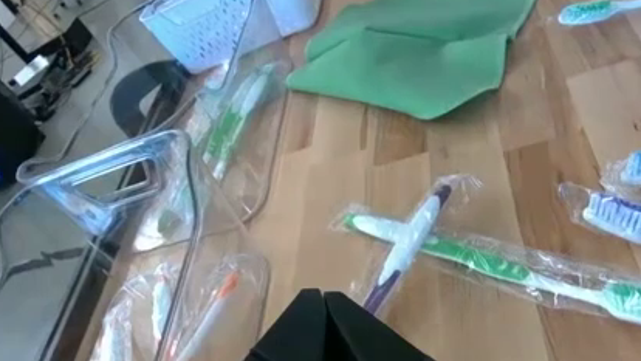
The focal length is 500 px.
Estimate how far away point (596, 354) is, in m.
0.208
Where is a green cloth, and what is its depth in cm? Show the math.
Pixel: (407, 53)
Edges: (290, 85), (517, 30)
Apparent span = sqrt((517 - 290)^2 + (85 - 30)^2) = 234 px
Actual span: about 18.8 cm
Distance = focal length * actual span / apparent span = 500 * 18.8 / 234 = 40.2 cm
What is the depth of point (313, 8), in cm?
52.7
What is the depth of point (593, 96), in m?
0.292
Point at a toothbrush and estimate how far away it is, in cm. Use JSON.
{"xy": [638, 302], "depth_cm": 19.9}
